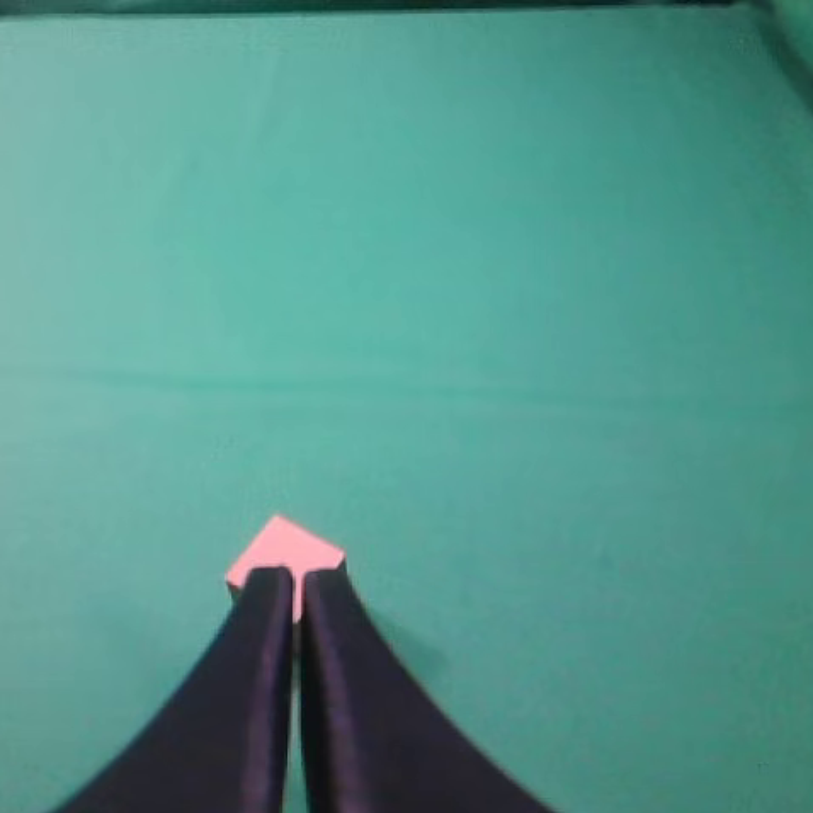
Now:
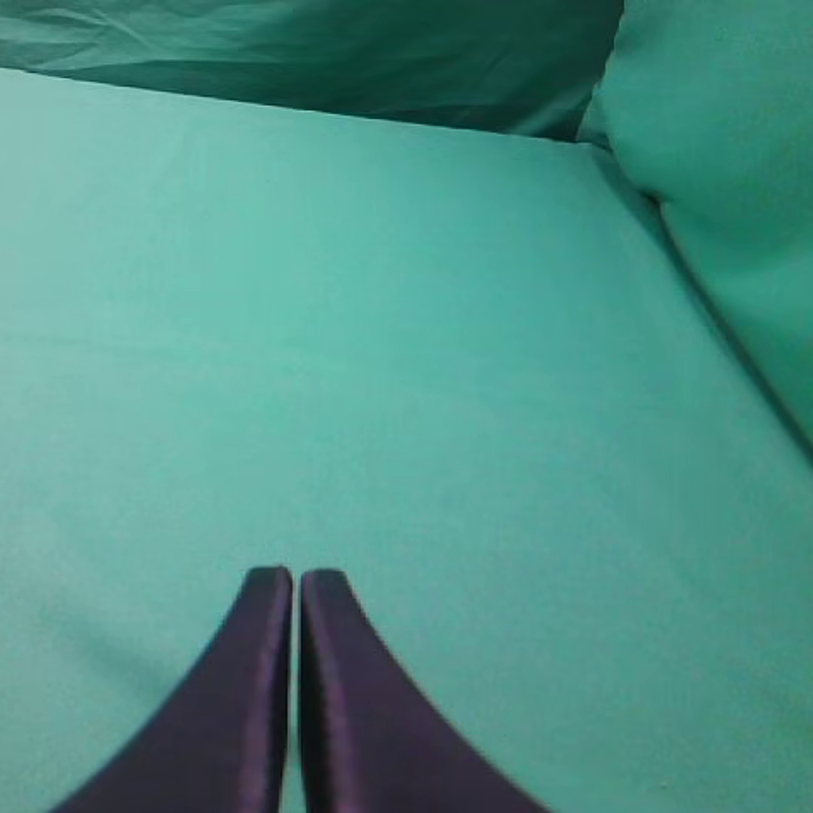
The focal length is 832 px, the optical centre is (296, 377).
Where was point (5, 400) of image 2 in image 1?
[170, 401]
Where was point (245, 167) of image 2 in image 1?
[393, 45]
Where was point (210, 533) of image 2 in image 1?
[380, 559]
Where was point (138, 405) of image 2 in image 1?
[298, 402]
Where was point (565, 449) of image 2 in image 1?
[769, 443]
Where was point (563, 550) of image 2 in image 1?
[758, 577]
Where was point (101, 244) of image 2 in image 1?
[242, 182]
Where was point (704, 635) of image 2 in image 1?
out of view
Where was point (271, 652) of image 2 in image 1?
on the gripper
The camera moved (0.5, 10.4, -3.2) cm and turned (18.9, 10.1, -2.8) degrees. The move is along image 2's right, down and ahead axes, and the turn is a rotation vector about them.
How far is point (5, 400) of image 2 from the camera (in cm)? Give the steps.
In image 1: (170, 401)
Lens distortion: small
With the camera's turn undone = (170, 401) rotated by (-18.9, -10.1, 2.8) degrees = (-10, 686)
Parallax in y = 686 - 400 = 286 px
Pixels from centre = 686 - 377 = 309 px
Depth = (focal length * move down - pixels from centre * move ahead) / parallax = (832 * 10.4 - 309 * (-3.2)) / 286 = (8652.8 - (-988.8)) / 286 = 9641.6 / 286 = 33.7 cm
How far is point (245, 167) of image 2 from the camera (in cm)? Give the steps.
In image 1: (393, 45)
Lens distortion: small
With the camera's turn undone = (393, 45) rotated by (-18.9, -10.1, 2.8) degrees = (251, 338)
Parallax in y = 338 - 167 = 171 px
Pixels from centre = 338 - 377 = -39 px
Depth = (focal length * move down - pixels from centre * move ahead) / parallax = (832 * 10.4 - (-39) * (-3.2)) / 171 = (8652.8 - 124.8) / 171 = 8528 / 171 = 49.9 cm
